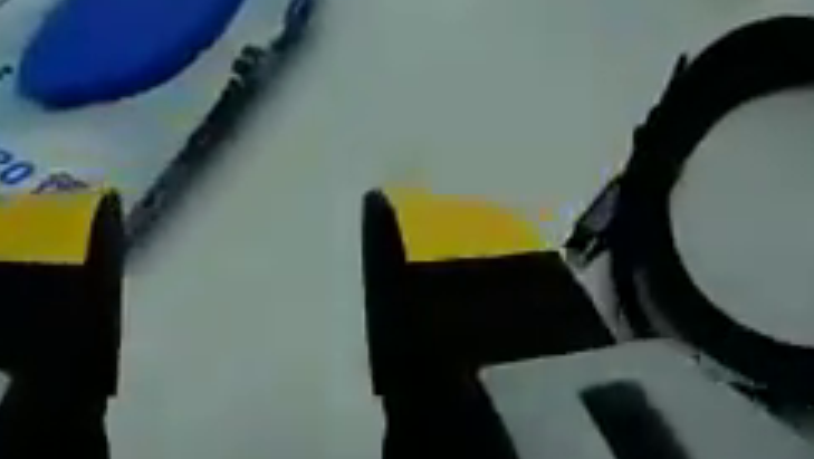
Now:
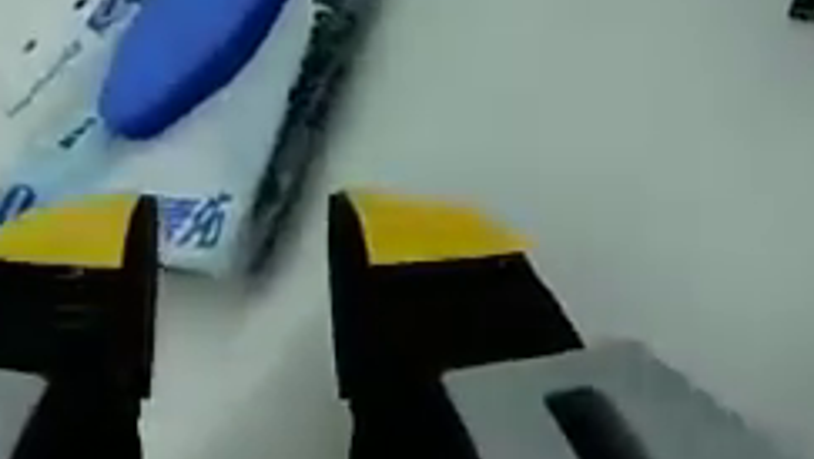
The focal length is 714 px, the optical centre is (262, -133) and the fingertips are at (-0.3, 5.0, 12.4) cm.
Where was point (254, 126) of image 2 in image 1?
[152, 147]
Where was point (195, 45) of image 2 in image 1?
[121, 49]
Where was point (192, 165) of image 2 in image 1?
[92, 156]
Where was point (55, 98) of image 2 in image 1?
out of view
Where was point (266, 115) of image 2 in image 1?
[165, 144]
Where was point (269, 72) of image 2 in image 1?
[176, 106]
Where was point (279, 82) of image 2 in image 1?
[184, 121]
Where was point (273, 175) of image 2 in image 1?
[153, 194]
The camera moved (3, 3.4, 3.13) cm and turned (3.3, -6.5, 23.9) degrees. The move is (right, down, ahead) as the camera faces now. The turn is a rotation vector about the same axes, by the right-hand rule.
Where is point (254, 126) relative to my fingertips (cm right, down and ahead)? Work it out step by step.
Match in image 1: (152, 147)
Lens distortion: noticeable, but triangulation still works here
Corrected for the turn = (152, 147) rotated by (-3.3, 6.5, -23.9) degrees = (364, 198)
Disparity in x = 364 - 254 = 110 px
Pixels from centre = 364 - 262 = 102 px
Depth = (focal length * move right - pixels from centre * move ahead) / disparity = (714 * 3 - 102 * 3.13) / 110 = (2142 - 319.26) / 110 = 1822.74 / 110 = 16.6 cm
Right of the camera: about -0.2 cm
Down from the camera: about 6.3 cm
Offset = (right, down, depth) - fingertips = (-0.2, 6.3, 16.6) - (-0.3, 5.0, 12.4) = (0.1, 1.3, 4.2) cm
Is that point where the fingertips would close? no
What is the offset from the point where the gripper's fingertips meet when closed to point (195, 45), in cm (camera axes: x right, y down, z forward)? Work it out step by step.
Match in image 1: (121, 49)
Lens distortion: small
Corrected for the turn = (121, 49) rotated by (-3.3, 6.5, -23.9) degrees = (294, 116)
Disparity in x = 294 - 195 = 99 px
Pixels from centre = 294 - 262 = 32 px
Depth = (focal length * move right - pixels from centre * move ahead) / disparity = (714 * 3 - 32 * 3.13) / 99 = (2142 - 100.16) / 99 = 2041.84 / 99 = 20.6 cm
Right of the camera = (x - centre x) * depth / focal length = (195 - 262) * 20.6 / 714 = -1.9 cm
Down from the camera = (y - centre y) * depth / focal length = (45 - (-133)) * 20.6 / 714 = 5.1 cm
Offset = (right, down, depth) - fingertips = (-1.9, 5.1, 20.6) - (-0.3, 5.0, 12.4) = (-1.6, 0.1, 8.2) cm
Is that point where the fingertips would close? no
